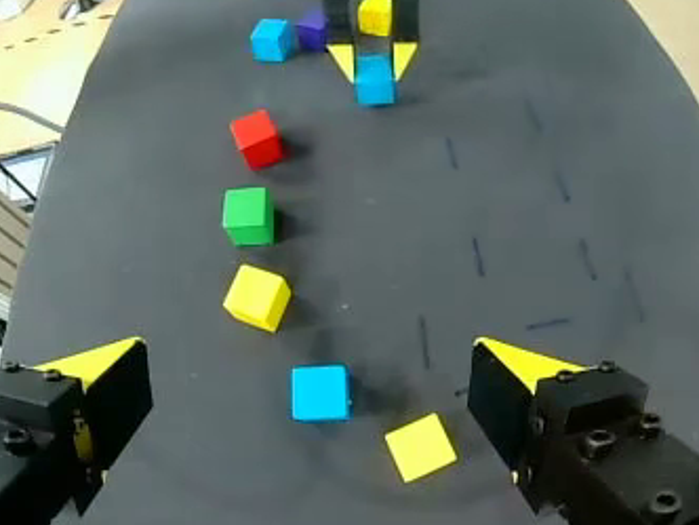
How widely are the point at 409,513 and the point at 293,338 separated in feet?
0.449

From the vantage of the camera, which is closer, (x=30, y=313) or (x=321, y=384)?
(x=321, y=384)

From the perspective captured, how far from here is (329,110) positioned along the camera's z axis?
36.6cm

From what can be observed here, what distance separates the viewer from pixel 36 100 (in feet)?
4.882

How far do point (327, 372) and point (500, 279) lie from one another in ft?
0.438

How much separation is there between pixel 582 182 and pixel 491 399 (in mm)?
282

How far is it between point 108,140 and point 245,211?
197 mm

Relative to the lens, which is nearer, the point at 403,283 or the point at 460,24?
the point at 403,283

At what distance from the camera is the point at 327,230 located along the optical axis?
1.049ft

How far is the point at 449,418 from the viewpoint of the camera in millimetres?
261

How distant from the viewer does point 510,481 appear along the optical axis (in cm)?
24.1

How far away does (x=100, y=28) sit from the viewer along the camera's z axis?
5.400ft

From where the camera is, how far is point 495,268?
0.298 meters

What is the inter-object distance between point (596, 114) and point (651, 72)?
117mm

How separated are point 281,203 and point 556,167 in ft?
0.726

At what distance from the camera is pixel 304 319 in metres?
0.294

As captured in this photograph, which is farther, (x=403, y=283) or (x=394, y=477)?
(x=403, y=283)

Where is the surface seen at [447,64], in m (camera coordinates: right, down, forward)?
(0.094, -0.182, 0.379)

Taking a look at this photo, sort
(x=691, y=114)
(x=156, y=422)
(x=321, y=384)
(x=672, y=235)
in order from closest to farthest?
1. (x=321, y=384)
2. (x=156, y=422)
3. (x=672, y=235)
4. (x=691, y=114)

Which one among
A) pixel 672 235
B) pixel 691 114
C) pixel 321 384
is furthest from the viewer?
pixel 691 114

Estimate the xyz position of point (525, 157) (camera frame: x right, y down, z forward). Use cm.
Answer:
(14.3, -8.1, 33.2)

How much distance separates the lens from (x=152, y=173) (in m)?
0.353

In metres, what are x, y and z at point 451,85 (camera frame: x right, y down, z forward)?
(0.093, -0.155, 0.368)
